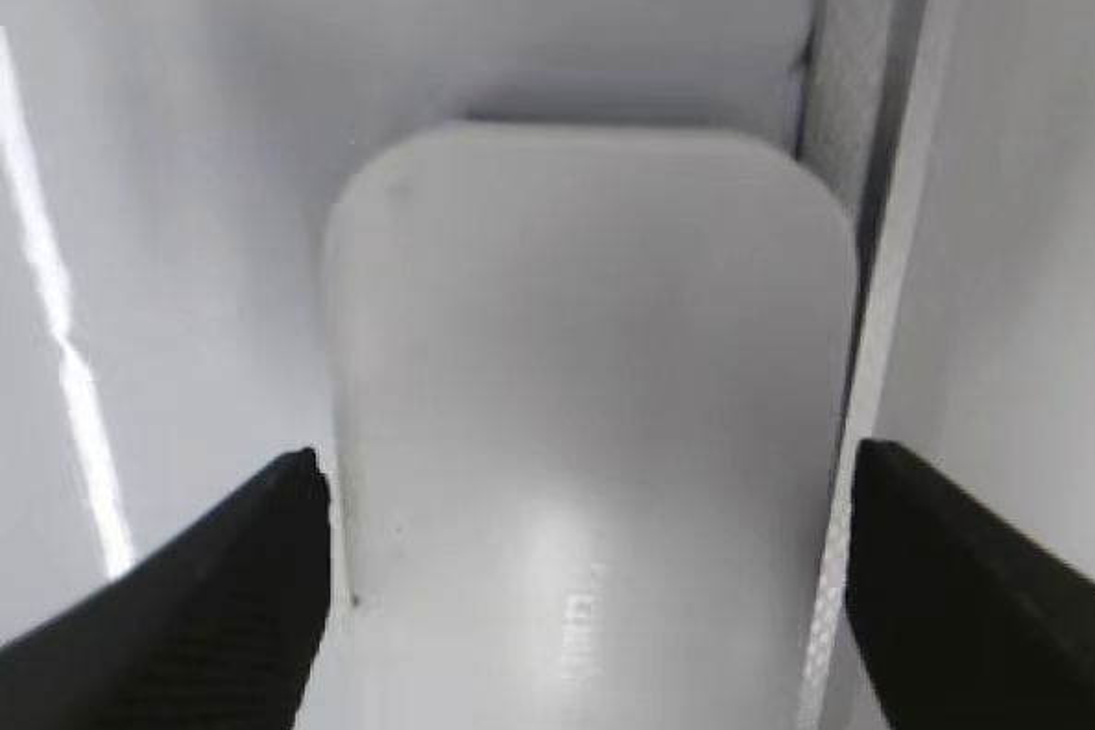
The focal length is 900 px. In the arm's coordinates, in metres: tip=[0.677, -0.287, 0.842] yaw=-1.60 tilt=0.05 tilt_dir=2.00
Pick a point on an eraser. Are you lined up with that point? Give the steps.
Eraser: pixel (591, 335)
Spot straight below the gripper: (586, 507)
Gap right in the image ≈ 0.000 m
Gap up in the image ≈ 0.025 m
Image right, in the arm's axes = (cos(yaw), sin(yaw)) = (cos(-1.60), sin(-1.60)) = (-0.029, -1.000)
Image up, in the arm's axes = (-sin(yaw), cos(yaw)) = (1.000, -0.029)
Move = gap right × image right + gap up × image up = 0.000 × (-0.029, -1.000) + 0.025 × (1.000, -0.029) = (0.025, -0.001) m
New position = tip + move = (0.677, -0.287) + (0.025, -0.001) = (0.702, -0.288) m
Distance to move = √(0.025² + (-0.001)²) = 0.025 m
Lined up (within 0.02 m)? 0.025 ≥ 0.02, so no
